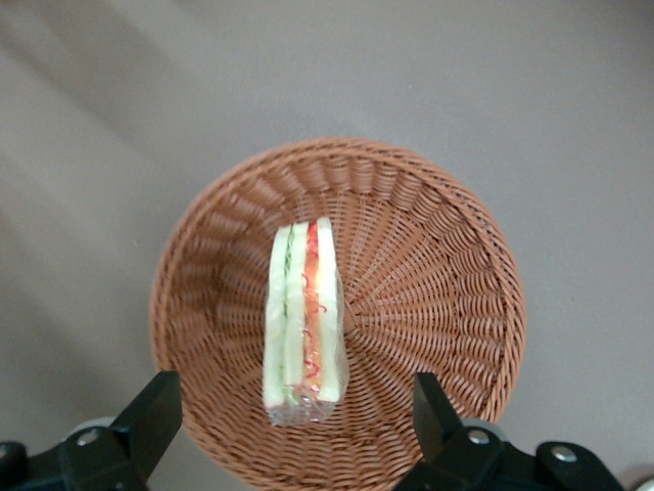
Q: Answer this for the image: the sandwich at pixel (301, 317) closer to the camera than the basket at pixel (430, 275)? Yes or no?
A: Yes
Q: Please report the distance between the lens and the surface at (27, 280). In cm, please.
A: 36.5 cm
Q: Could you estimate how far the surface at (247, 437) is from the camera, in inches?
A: 13.2 in
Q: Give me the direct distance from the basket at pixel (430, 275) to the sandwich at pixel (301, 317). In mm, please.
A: 135 mm
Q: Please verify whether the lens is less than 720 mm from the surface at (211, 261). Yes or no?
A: Yes
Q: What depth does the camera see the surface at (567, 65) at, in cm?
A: 34.7 cm
